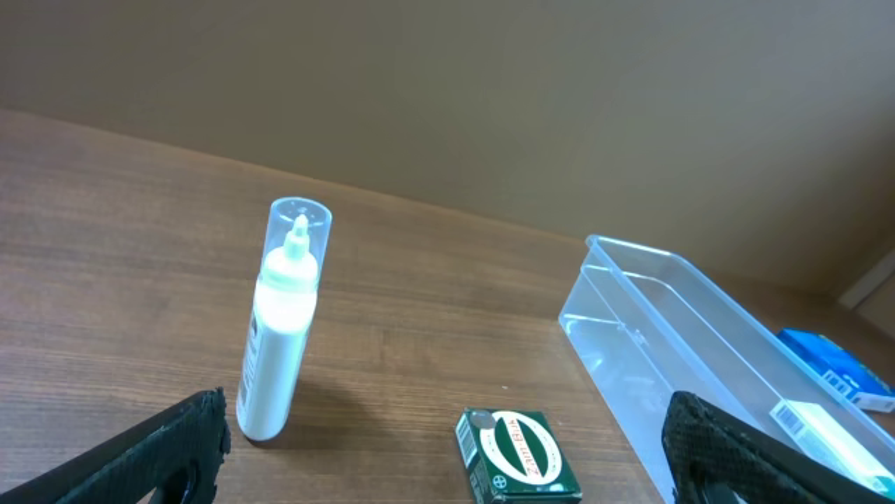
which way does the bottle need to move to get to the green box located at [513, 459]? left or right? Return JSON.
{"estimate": "right"}
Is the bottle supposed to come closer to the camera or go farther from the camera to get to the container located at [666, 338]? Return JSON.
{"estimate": "farther"}
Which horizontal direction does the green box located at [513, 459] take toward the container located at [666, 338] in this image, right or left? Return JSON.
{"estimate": "right"}
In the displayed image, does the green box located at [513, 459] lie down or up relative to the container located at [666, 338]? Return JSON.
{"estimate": "down"}
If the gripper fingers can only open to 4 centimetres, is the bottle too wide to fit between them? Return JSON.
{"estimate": false}
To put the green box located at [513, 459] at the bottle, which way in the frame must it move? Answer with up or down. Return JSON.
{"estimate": "up"}
